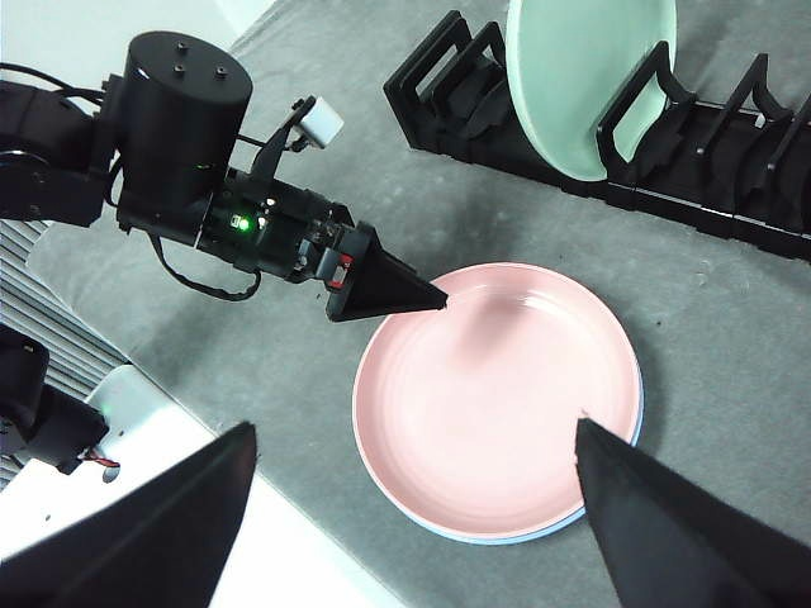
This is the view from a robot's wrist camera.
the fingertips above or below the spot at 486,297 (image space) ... Below
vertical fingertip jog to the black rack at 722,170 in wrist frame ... 0.01 m up
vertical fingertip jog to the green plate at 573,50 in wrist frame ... 0.09 m up
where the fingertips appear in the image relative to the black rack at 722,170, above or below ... Below
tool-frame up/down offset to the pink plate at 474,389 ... 0.15 m down
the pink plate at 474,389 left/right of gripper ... Right
